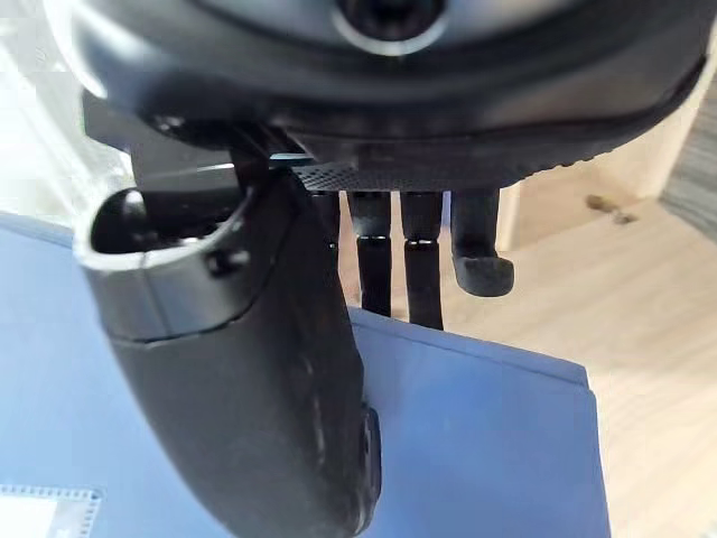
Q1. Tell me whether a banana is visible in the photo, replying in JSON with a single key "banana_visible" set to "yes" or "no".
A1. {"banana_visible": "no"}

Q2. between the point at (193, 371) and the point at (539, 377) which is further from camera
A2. point at (539, 377)

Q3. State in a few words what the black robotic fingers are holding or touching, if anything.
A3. Possibly touching the blue folder

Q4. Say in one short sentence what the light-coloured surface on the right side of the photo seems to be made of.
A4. It seems to be made of pale wood or a wood-look laminate.

